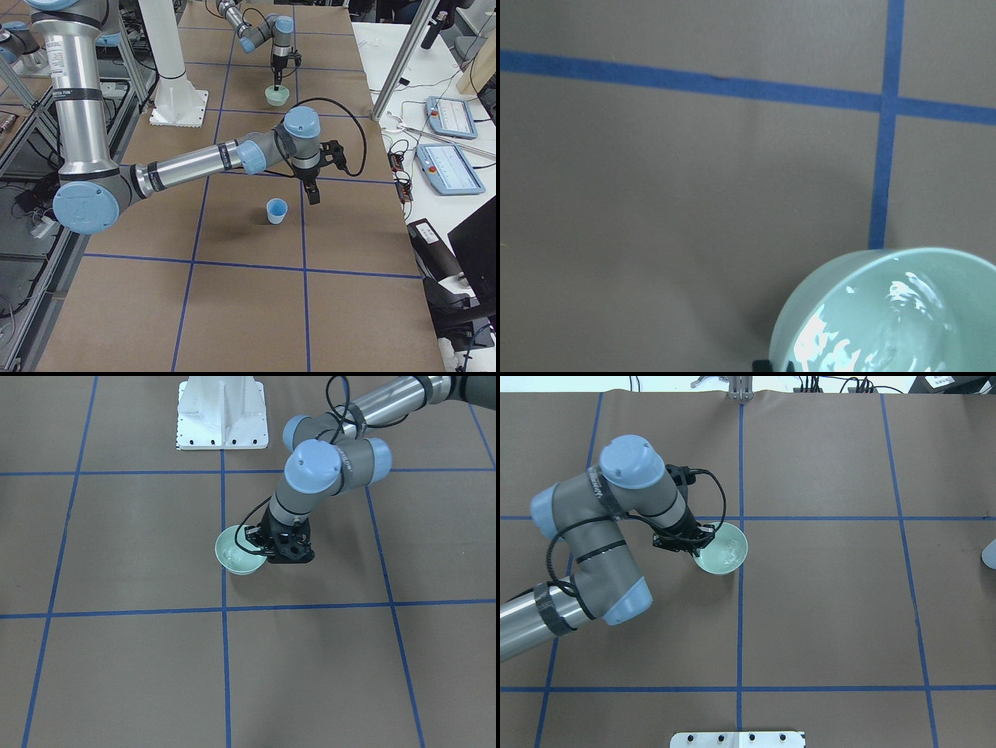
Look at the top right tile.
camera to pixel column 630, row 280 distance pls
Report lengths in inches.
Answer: 7.4 inches
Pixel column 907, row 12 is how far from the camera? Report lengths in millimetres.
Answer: 200 millimetres
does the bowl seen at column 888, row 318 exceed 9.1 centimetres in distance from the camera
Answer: yep
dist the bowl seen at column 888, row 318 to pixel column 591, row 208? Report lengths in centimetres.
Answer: 16.9 centimetres
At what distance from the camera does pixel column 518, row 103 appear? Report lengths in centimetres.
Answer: 17.4 centimetres
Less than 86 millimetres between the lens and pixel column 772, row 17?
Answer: nope
